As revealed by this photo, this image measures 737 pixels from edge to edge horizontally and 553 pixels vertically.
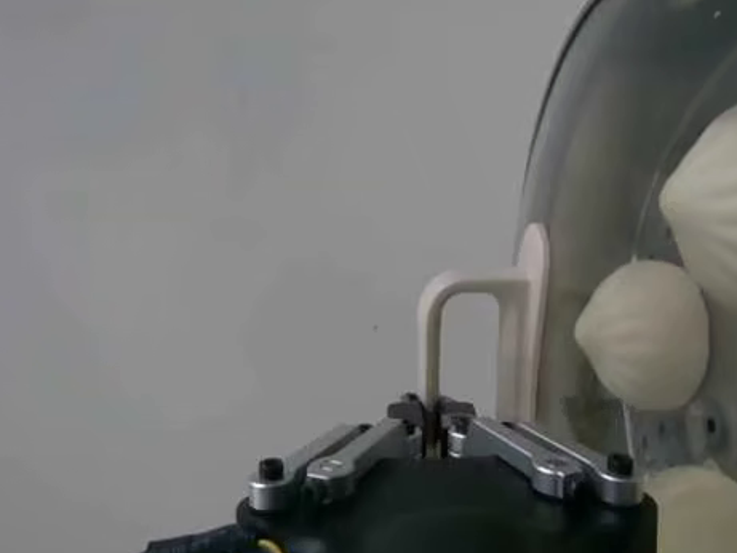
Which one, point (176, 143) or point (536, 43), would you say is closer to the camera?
point (536, 43)

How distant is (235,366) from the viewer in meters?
0.548

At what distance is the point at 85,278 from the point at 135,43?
230 mm

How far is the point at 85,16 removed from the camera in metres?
0.498

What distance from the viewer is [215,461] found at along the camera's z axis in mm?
567

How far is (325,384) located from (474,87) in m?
0.324

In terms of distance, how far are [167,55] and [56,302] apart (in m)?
0.268

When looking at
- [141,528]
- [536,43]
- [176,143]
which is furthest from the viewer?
[141,528]

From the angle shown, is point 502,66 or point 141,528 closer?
point 502,66

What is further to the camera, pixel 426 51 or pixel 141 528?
pixel 141 528

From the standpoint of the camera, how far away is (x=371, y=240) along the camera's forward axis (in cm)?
51.7

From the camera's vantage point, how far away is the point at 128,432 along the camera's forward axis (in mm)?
567

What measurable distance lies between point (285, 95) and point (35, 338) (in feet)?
1.164

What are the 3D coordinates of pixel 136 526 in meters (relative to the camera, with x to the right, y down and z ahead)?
(-0.255, 0.275, 0.585)

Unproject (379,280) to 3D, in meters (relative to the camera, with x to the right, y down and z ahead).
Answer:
(0.012, 0.004, 0.523)

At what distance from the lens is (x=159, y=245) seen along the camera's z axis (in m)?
0.531

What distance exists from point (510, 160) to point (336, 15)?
0.680 ft

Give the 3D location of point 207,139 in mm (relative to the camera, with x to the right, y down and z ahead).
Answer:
(-153, -129, 512)

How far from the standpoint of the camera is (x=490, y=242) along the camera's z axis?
50.7 cm

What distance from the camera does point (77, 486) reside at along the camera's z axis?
0.580 metres

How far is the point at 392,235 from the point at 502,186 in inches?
4.54

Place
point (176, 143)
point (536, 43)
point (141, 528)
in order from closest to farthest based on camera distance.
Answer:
point (536, 43) < point (176, 143) < point (141, 528)

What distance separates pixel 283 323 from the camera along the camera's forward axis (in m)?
0.537
